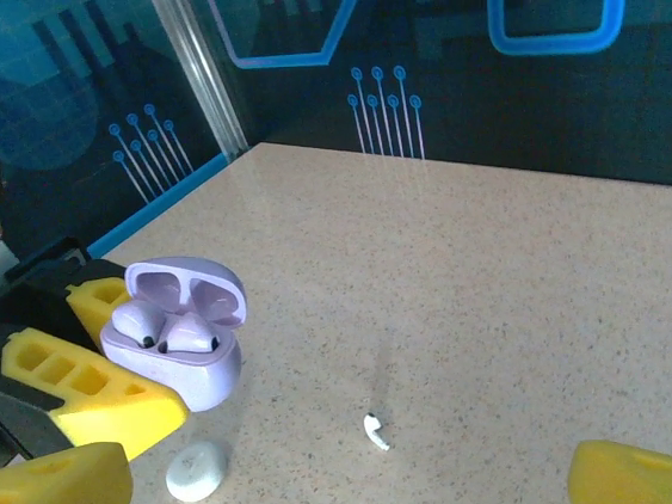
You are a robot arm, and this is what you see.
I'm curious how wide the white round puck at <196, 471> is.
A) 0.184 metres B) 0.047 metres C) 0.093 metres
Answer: B) 0.047 metres
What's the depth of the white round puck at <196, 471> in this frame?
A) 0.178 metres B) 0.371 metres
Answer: B) 0.371 metres
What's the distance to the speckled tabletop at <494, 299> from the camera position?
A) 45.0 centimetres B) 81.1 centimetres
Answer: A) 45.0 centimetres
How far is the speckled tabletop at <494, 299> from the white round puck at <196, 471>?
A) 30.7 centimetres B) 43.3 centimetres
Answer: A) 30.7 centimetres
